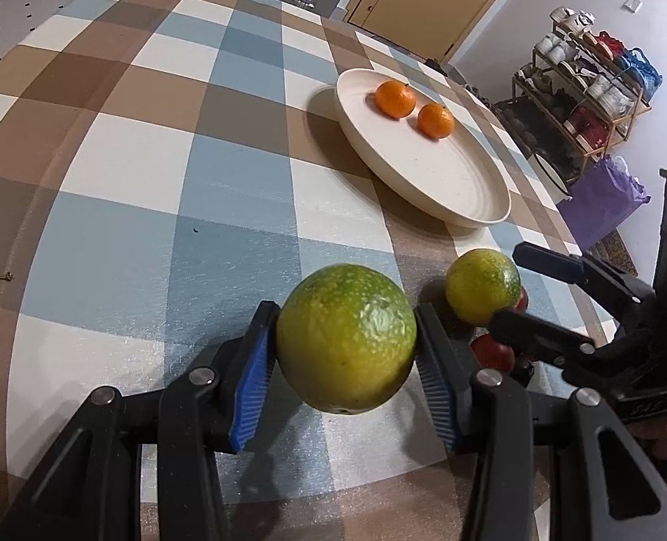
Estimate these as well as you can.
Along the viewing direction, how far away is the surface at [112, 248] in centimetres? Answer in JSON. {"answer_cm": 13.0}
How far into the scene is the surface at [343, 235], counting from the camera in centimetres? Answer in JSON. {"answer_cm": 20.4}
Distance of the surface at [627, 175] from the lens in centimetres? Answer in JSON. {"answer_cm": 102.0}
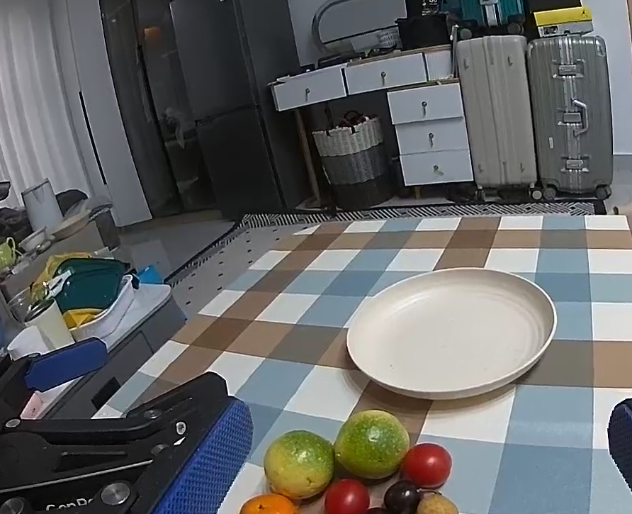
Along the viewing direction, how far away is the surface at [117, 95] in centimetres? Answer in JSON. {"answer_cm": 288.2}
How far into the scene is the surface at [368, 67], counting from the camera in centimetres? Answer in JSON. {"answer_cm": 191.4}
Distance of the surface at [408, 115] from the lens in centimetres? Answer in JSON. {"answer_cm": 192.7}
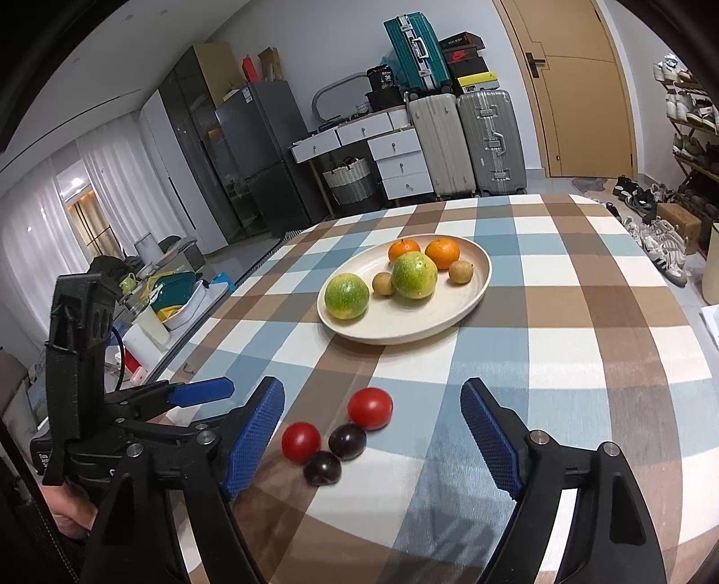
Along the viewing direction, how far away is the surface at [327, 229] in centimetres? Answer in JSON. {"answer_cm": 61.9}
How far into the scene is the surface at [577, 136], counting from the camera in centimetres? Answer in JSON. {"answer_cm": 138.1}
Distance of the surface at [312, 230] from the lens in centimetres? Answer in JSON. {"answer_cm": 64.9}
